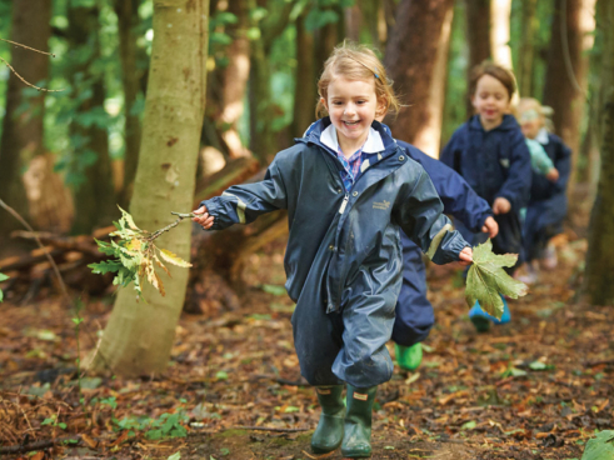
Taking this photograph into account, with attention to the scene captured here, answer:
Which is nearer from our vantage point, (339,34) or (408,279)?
(408,279)

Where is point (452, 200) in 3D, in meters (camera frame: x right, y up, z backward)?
(0.81, 0.16, -3.62)

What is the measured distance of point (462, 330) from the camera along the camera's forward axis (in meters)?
5.84

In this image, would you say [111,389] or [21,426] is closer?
[21,426]

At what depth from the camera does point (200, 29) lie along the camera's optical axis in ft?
14.2

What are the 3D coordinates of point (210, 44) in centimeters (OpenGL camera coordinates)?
(-112, 217, -778)

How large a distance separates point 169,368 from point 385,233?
2.58 meters

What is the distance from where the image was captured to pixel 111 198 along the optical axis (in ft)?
37.3

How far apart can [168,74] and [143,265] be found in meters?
1.85

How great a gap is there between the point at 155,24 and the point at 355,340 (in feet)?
8.27

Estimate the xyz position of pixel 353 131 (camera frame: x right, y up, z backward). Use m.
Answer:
(0.22, 0.47, -3.12)

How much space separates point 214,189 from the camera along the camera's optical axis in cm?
660

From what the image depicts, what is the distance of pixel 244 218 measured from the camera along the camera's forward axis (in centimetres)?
297

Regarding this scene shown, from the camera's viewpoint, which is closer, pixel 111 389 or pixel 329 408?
pixel 329 408

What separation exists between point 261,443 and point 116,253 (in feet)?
4.47

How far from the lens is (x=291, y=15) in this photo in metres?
11.0

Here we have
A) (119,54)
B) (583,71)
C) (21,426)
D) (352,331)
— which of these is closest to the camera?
(352,331)

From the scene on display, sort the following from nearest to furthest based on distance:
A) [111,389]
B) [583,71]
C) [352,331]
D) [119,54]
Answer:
[352,331], [111,389], [119,54], [583,71]

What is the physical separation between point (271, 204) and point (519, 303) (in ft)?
14.4

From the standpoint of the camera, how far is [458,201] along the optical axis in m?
3.60

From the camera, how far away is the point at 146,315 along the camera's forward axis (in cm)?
448

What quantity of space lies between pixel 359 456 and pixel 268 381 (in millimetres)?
1658

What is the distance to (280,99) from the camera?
27.5 metres
